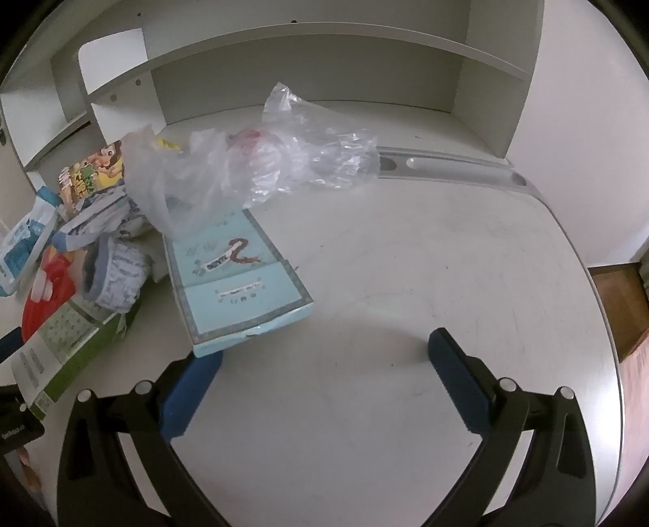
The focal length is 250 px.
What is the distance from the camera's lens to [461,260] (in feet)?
0.48

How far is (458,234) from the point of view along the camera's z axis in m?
0.16

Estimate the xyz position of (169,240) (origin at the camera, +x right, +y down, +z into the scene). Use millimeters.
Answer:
(-83, -14, 114)

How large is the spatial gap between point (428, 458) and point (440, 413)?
0.078 ft

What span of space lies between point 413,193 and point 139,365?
225 mm

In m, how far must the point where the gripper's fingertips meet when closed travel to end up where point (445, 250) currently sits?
0.09

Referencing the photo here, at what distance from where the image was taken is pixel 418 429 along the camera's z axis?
9.1cm

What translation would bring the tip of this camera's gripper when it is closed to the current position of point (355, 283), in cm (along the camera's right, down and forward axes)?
(1.6, -2.7, 0.8)

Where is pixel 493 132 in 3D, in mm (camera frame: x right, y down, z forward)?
(217, -171, 232)

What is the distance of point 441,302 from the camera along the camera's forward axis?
129 millimetres

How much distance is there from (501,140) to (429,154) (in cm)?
12.0

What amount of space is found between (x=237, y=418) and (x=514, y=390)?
0.376 feet

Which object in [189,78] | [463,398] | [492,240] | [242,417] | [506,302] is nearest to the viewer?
[463,398]

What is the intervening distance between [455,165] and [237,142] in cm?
20.3

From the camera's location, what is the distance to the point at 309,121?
0.17m

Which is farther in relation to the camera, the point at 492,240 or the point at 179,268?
the point at 492,240

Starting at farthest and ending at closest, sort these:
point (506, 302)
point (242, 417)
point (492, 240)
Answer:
point (492, 240)
point (506, 302)
point (242, 417)

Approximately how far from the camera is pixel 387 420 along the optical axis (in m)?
0.10

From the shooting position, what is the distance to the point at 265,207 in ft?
0.57

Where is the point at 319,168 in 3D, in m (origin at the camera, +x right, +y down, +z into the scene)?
(-0.004, -0.070, 0.169)

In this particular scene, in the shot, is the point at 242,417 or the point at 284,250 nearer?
the point at 242,417

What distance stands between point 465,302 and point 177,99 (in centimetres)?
46.0

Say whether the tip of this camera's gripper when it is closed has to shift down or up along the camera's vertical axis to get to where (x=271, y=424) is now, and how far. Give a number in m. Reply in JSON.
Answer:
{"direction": "down", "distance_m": 0.036}

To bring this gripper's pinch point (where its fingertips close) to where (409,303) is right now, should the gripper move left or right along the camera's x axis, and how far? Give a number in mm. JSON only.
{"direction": "right", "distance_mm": 45}

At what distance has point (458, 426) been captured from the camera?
8.9 cm

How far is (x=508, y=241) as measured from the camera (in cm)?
15.7

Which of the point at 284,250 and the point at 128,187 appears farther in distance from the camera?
the point at 284,250
